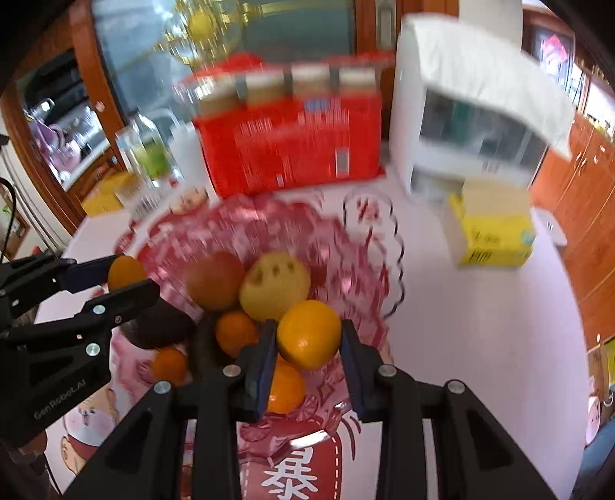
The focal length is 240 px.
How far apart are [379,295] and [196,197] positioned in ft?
1.231

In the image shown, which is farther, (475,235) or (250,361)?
(475,235)

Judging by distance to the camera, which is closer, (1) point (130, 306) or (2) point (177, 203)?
(1) point (130, 306)

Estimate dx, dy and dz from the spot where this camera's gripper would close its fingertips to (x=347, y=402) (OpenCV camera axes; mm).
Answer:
(26, 58, 11)

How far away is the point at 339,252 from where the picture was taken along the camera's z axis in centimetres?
23.1

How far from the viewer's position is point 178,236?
0.836 ft

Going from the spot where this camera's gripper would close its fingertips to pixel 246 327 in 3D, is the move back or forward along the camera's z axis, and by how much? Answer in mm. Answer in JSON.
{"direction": "forward", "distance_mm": 77}

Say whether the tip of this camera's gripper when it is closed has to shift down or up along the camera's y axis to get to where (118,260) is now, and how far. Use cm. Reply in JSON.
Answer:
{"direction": "up", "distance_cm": 3.9}

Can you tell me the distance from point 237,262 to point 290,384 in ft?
0.437

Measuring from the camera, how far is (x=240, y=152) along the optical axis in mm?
301

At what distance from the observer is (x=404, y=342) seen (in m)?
0.225

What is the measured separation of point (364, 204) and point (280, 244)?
0.155m

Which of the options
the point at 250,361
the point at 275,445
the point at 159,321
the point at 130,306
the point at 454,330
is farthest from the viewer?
the point at 454,330

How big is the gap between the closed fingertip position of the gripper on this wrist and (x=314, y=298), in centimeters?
11.1

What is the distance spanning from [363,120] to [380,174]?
0.390 feet

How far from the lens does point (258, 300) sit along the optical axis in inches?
8.04

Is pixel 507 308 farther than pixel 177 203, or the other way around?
pixel 177 203

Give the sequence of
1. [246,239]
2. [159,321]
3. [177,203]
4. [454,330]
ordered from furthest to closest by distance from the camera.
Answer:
1. [177,203]
2. [246,239]
3. [454,330]
4. [159,321]

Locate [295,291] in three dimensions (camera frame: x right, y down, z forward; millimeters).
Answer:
(-11, 24, 207)

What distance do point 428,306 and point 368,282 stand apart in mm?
104

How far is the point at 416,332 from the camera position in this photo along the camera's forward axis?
0.755 feet

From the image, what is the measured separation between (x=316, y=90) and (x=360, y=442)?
1.377 ft

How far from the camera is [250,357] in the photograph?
8.5 cm

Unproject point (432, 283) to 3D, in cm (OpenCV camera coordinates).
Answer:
(15.3, 2.3, 26.1)

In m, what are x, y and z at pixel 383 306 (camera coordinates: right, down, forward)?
(0.085, 0.046, 0.251)

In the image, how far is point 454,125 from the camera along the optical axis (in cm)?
22.0

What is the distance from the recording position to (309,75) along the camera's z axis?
245 millimetres
